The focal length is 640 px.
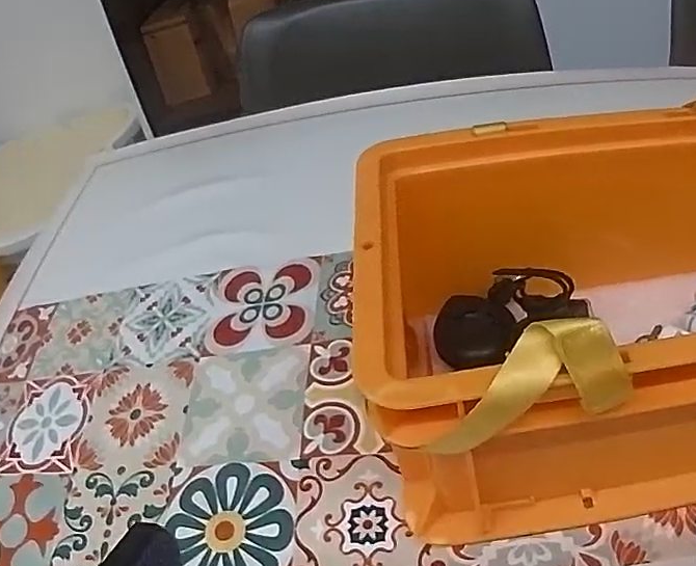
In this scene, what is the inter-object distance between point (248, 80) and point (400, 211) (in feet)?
1.577

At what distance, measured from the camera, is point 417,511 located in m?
0.334

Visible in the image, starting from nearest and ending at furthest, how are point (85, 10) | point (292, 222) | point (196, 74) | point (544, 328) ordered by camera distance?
1. point (544, 328)
2. point (292, 222)
3. point (196, 74)
4. point (85, 10)

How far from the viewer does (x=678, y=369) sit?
0.784 feet

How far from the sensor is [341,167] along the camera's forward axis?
64.7 centimetres

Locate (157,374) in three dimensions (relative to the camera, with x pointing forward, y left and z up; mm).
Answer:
(491, 153, -69)

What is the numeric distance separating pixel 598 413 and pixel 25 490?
0.419 meters

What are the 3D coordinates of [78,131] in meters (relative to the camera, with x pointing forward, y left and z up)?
(1.584, 0.732, 0.415)

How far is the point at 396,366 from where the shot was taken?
0.862ft

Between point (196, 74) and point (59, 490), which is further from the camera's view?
point (196, 74)

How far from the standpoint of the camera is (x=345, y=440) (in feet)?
1.325

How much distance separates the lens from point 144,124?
138.2 centimetres

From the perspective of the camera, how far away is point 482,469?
296mm

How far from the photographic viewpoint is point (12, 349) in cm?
56.7

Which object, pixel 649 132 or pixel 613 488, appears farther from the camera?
pixel 649 132

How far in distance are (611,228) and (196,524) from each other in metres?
0.331

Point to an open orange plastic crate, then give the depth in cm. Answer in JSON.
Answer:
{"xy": [644, 307], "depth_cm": 40.8}

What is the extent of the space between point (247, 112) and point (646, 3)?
78.2 centimetres
